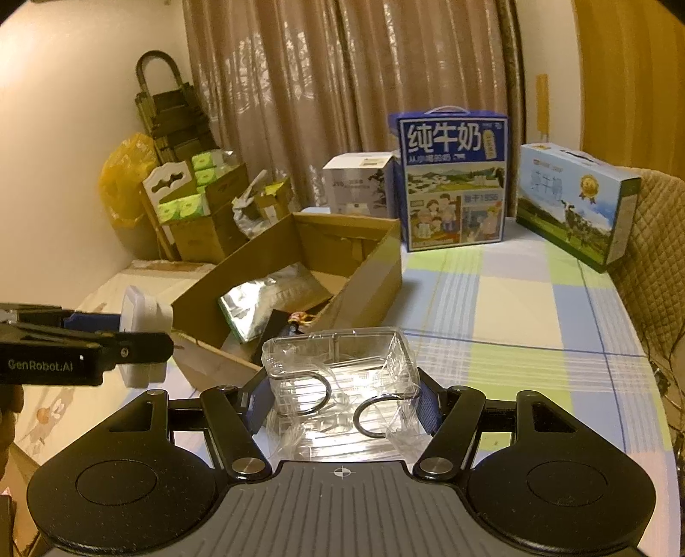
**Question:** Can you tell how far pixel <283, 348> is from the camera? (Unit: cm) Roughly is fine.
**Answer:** 14 cm

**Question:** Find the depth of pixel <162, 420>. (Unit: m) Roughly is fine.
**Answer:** 0.07 m

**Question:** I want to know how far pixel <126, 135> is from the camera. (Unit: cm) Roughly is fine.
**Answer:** 132 cm

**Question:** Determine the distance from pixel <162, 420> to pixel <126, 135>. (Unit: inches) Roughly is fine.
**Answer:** 77 in

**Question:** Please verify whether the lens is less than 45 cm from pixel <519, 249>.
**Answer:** Nope

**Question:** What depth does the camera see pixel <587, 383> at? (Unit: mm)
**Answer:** 328 mm

